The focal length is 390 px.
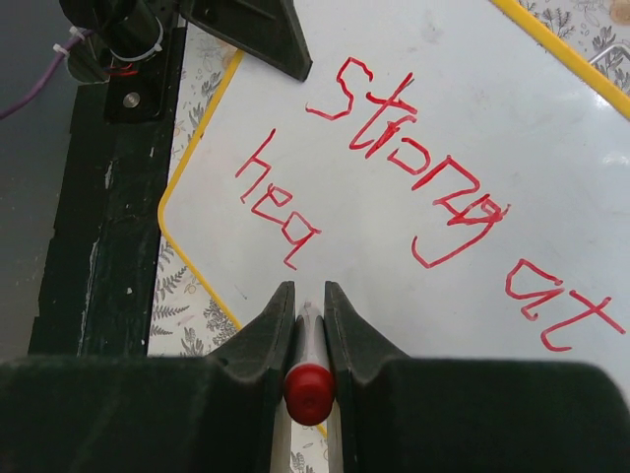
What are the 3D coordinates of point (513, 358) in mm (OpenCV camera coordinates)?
(109, 65, 211)

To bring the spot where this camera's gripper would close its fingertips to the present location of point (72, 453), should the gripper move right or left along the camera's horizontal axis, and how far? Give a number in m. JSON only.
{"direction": "left", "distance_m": 0.017}

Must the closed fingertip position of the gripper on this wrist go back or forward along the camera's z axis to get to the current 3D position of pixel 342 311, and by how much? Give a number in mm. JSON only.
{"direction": "back", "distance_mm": 35}

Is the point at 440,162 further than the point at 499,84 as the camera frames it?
Yes

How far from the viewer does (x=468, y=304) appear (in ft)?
0.712

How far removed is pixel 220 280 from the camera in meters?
0.304

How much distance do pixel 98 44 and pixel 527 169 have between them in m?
0.500

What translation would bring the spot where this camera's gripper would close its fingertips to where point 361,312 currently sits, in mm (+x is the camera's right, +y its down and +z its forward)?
(31, 27, 100)

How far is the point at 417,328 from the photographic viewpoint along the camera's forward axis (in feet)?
0.766

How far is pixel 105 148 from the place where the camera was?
1.385ft

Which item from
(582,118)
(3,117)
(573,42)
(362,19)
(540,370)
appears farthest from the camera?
(3,117)

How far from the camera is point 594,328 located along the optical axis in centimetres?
19.1

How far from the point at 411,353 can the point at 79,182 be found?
0.384 m

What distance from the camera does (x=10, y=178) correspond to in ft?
1.408

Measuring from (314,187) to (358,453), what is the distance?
196 millimetres

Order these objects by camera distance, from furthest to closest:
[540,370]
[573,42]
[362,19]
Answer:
[573,42], [362,19], [540,370]

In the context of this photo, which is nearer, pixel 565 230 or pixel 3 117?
pixel 565 230

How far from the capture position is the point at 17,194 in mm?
422

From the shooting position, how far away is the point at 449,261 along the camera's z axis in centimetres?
21.7

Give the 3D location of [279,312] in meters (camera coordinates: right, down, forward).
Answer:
(-0.011, 0.021, 0.113)

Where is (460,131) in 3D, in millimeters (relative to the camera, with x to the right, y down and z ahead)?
(73, -55, 195)

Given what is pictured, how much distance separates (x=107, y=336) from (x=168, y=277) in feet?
0.260

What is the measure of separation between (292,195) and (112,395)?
227 millimetres

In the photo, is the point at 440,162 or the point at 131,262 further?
the point at 131,262

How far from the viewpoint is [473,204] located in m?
0.203

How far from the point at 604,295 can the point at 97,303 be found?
1.316ft

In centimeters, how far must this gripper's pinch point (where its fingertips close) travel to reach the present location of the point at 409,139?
10.7
